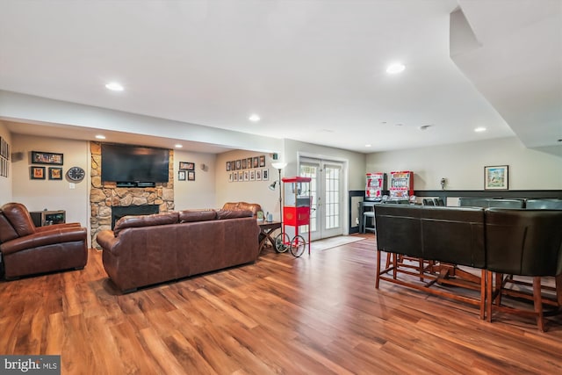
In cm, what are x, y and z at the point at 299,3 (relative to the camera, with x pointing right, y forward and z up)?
(11, 153, 107)

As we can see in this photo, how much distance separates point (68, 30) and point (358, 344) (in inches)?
122

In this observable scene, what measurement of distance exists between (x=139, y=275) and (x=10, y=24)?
2.55 metres

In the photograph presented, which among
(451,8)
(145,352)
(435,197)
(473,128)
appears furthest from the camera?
(435,197)

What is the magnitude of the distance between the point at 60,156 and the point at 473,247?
720 cm

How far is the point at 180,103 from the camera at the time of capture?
3.32 m

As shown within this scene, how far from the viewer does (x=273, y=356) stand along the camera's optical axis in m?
1.93

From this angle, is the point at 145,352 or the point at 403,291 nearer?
the point at 145,352

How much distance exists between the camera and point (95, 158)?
5.80 metres

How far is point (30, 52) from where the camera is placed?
2066 millimetres

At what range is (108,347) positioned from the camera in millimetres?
2014

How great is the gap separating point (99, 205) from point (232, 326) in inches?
203

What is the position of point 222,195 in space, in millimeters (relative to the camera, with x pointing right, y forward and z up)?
(-1682, 7547, -228)

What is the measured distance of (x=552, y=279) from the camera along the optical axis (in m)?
3.65

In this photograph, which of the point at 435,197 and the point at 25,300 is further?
the point at 435,197

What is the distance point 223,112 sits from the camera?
373cm

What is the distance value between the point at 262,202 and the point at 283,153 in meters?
1.27

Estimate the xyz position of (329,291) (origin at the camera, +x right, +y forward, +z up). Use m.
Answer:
(0.59, 3.16, -1.25)

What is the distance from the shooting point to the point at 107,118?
11.5 feet

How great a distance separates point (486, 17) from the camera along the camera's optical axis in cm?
133

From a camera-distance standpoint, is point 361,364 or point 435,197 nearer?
point 361,364

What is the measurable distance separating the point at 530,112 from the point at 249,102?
3.24 m

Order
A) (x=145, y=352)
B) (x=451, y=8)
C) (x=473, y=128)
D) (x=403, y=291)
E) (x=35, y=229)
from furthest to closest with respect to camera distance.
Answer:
(x=473, y=128) → (x=35, y=229) → (x=403, y=291) → (x=145, y=352) → (x=451, y=8)
